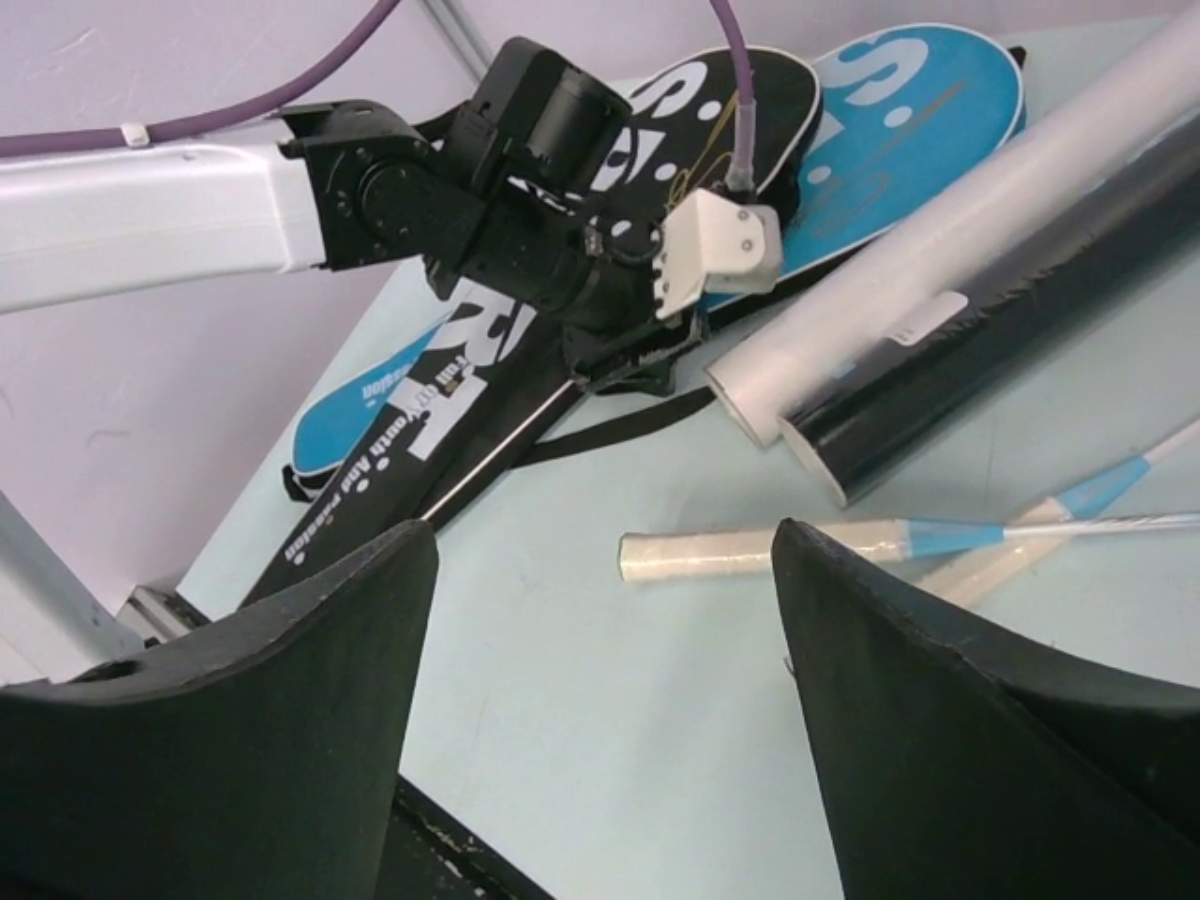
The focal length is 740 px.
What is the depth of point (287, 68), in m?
0.757
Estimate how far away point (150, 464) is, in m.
0.745
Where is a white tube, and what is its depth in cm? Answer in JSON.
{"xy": [1022, 186], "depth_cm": 42.5}
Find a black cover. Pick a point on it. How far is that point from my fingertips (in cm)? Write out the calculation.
Where the fingertips would meet: pixel (602, 537), depth ≈ 14.9 cm
Black cover: pixel (1080, 263), depth ≈ 38.4 cm
Ahead = object depth - fingertip depth = 38.4 - 14.9 = 23.5 cm
Right of the fingertips ≈ 25.1 cm
Down from the fingertips ≈ -11.8 cm
Straight-line distance = sqrt(ahead^2 + right^2 + down^2) = sqrt(23.5^2 + 25.1^2 + (-11.8)^2) = 36.4 cm
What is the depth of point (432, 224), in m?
0.352
